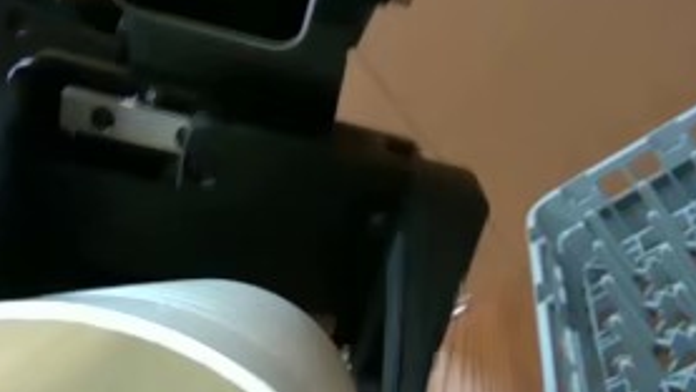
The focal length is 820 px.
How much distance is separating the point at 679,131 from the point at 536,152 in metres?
0.160

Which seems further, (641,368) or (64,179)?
(641,368)

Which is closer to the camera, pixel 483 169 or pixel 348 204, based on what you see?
pixel 348 204

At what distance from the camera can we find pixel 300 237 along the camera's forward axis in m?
0.197

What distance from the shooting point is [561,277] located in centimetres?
74.5

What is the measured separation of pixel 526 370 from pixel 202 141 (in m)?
0.659

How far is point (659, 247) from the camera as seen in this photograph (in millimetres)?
731

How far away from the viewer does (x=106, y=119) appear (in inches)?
7.65

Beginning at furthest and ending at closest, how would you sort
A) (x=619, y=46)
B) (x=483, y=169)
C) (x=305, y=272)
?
(x=483, y=169) > (x=619, y=46) > (x=305, y=272)

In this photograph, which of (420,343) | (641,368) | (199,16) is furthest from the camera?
(641,368)

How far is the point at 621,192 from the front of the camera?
77.7 centimetres

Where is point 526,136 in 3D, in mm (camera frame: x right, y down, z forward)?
(188, -61, 855)

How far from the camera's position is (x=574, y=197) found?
2.586 ft

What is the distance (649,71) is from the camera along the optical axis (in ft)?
2.694

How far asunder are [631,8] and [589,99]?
0.095m

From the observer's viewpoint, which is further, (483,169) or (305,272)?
(483,169)

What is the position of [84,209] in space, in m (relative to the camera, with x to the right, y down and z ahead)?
(-0.062, 0.004, 0.196)

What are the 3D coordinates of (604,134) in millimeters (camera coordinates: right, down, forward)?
(269, -64, 849)

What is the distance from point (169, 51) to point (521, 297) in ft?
2.475

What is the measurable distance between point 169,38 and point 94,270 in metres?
0.058

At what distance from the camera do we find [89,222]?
7.74 inches

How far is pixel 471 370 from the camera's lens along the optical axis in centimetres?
84.7

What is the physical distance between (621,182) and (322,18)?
0.653 m
